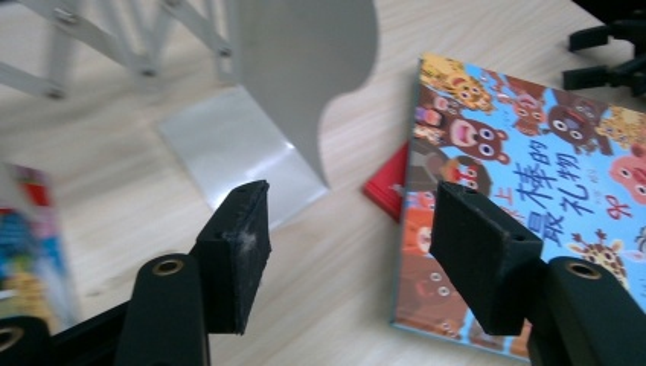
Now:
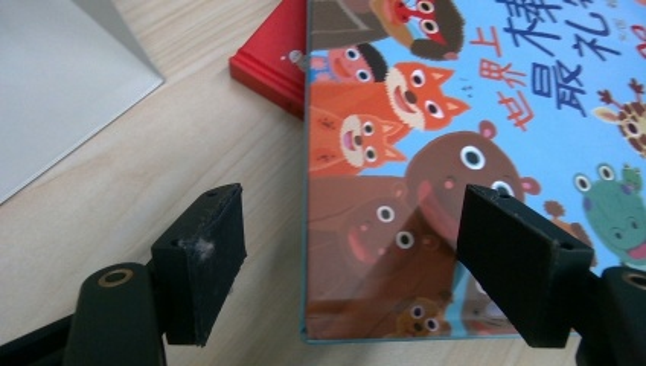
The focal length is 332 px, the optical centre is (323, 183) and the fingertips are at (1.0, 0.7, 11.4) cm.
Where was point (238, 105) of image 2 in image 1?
[365, 208]
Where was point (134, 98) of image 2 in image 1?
[315, 197]
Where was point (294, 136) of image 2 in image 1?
[391, 229]
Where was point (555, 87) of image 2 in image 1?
[543, 227]
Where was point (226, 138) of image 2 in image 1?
[357, 223]
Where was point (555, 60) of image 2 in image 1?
[546, 211]
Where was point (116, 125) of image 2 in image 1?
[305, 209]
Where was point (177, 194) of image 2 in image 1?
[330, 249]
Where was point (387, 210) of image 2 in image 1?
[436, 275]
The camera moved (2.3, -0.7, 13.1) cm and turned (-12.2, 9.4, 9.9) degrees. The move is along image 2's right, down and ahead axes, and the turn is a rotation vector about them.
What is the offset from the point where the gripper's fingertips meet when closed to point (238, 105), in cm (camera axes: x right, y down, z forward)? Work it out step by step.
Match in image 1: (365, 208)
Lens distortion: small
With the camera's turn undone = (365, 208) rotated by (12.2, -9.4, -9.9) degrees = (308, 134)
Parallax in x = 308 − 238 = 70 px
Pixels from centre = 308 − 323 = -15 px
Depth = (focal length × move right − pixels from centre × move ahead) ÷ parallax = (332 × 2.3 − (-15) × 13.1) ÷ 70 = (763.6 − (-196.5)) ÷ 70 = 960.1 ÷ 70 = 13.7 cm
Right of the camera = (x − centre x) × depth ÷ focal length = (238 − 323) × 13.7 ÷ 332 = -3.5 cm
Down from the camera = (y − centre y) × depth ÷ focal length = (105 − 183) × 13.7 ÷ 332 = -3.2 cm
Offset = (right, down, depth) − fingertips = (-3.5, -3.2, 13.7) − (1.0, 0.7, 11.4) = (-4.5, -3.9, 2.3) cm
Between the fingers? no
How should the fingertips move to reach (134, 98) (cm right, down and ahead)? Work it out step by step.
Match in image 1: (315, 197)
Lens distortion: small
With the camera's turn undone = (315, 197) rotated by (12.2, -9.4, -9.9) degrees = (256, 132)
Parallax in x = 256 − 134 = 122 px
Pixels from centre = 256 − 323 = -67 px
Depth = (focal length × move right − pixels from centre × move ahead) ÷ parallax = (332 × 2.3 − (-67) × 13.1) ÷ 122 = (763.6 − (-877.7)) ÷ 122 = 1641.3 ÷ 122 = 13.5 cm
Right of the camera = (x − centre x) × depth ÷ focal length = (134 − 323) × 13.5 ÷ 332 = -7.7 cm
Down from the camera = (y − centre y) × depth ÷ focal length = (98 − 183) × 13.5 ÷ 332 = -3.5 cm
Offset = (right, down, depth) − fingertips = (-7.7, -3.5, 13.5) − (1.0, 0.7, 11.4) = (-8.7, -4.2, 2.1) cm
Between the fingers? no
